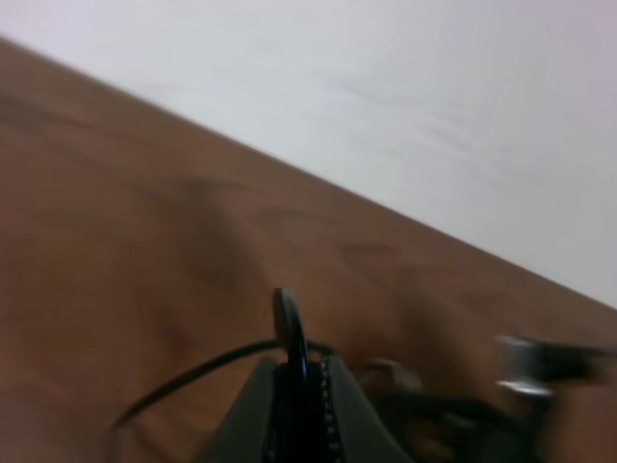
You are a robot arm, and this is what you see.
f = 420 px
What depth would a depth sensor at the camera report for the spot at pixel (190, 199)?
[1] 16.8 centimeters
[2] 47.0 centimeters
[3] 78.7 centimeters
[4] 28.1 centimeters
[2]
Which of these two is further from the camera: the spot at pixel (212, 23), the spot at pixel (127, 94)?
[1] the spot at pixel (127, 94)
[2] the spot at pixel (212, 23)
[1]
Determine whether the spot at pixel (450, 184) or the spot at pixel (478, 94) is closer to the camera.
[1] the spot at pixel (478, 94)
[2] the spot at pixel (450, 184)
[1]
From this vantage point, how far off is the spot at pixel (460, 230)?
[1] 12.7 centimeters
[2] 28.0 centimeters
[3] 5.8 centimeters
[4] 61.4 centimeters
[4]
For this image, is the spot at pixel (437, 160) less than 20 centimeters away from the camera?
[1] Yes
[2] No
[2]
